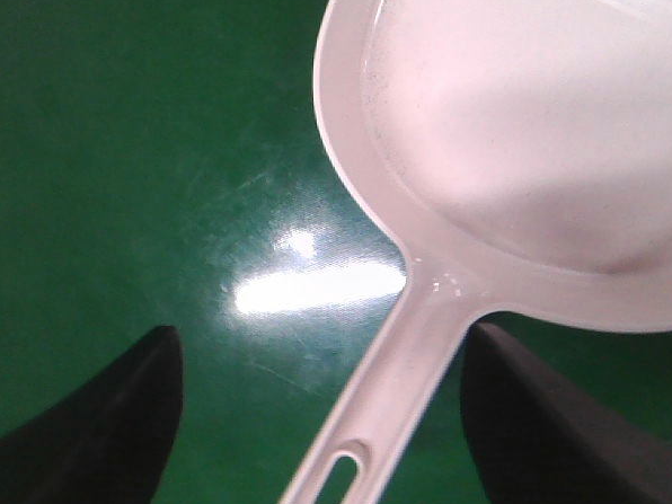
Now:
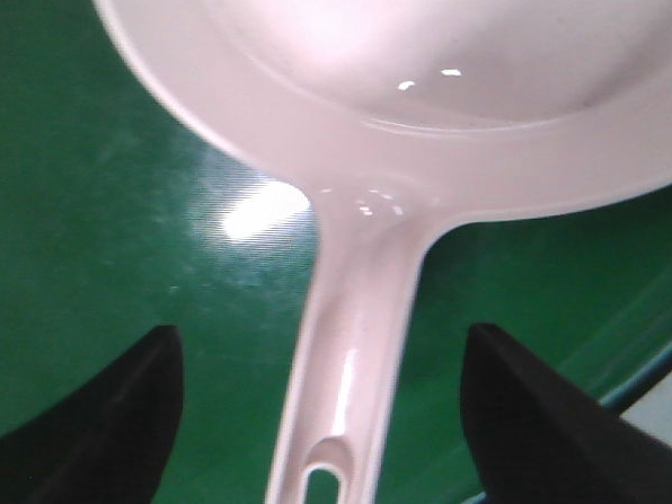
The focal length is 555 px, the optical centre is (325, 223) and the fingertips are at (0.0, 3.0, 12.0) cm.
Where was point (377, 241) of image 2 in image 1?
[440, 309]
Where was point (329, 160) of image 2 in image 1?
[425, 245]
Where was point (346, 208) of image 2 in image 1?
[425, 278]
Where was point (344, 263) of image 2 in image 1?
[413, 315]
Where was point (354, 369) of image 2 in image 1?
[392, 395]
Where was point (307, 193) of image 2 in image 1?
[408, 259]
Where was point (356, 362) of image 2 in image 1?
[396, 390]
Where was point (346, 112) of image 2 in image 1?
[442, 221]
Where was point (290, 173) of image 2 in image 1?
[400, 239]
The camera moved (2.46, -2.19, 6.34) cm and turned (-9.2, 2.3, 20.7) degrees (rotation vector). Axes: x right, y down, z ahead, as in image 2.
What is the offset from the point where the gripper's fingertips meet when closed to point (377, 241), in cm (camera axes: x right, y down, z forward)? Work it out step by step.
Same point in image 1: (440, 309)
Lens distortion: small
Corrected for the turn = (440, 309) rotated by (9.2, -2.3, -20.7) degrees = (424, 179)
Disparity in y = 179 - 241 = -62 px
Pixels from centre = 179 - 223 = -44 px
Depth = (focal length * move down - pixels from centre * move ahead) / disparity = (555 * (-2.19) - (-44) * 6.34) / (-62) = (-1215.45 - (-278.96)) / (-62) = -936.49 / (-62) = 15.1 cm
Right of the camera = (x - centre x) * depth / focal length = (377 - 325) * 15.1 / 555 = 1.4 cm
Down from the camera = (y - centre y) * depth / focal length = (241 - 223) * 15.1 / 555 = 0.5 cm
Offset = (right, down, depth) - fingertips = (1.4, 0.5, 15.1) - (0.0, 3.0, 12.0) = (1.4, -2.5, 3.1) cm
Between the fingers? no
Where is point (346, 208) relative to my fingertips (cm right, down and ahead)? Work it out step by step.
Same point in image 1: (425, 278)
Lens distortion: small
Corrected for the turn = (425, 278) rotated by (9.2, -2.3, -20.7) degrees = (400, 156)
Disparity in x = 400 - 346 = 54 px
Pixels from centre = 400 - 325 = 75 px
Depth = (focal length * move right - pixels from centre * move ahead) / disparity = (555 * 2.46 - 75 * 6.34) / 54 = (1365.3 - 475.5) / 54 = 889.8 / 54 = 16.5 cm
Right of the camera = (x - centre x) * depth / focal length = (346 - 325) * 16.5 / 555 = 0.6 cm
Down from the camera = (y - centre y) * depth / focal length = (208 - 223) * 16.5 / 555 = -0.4 cm
Offset = (right, down, depth) - fingertips = (0.6, -0.4, 16.5) - (0.0, 3.0, 12.0) = (0.6, -3.4, 4.5) cm
Between the fingers? no
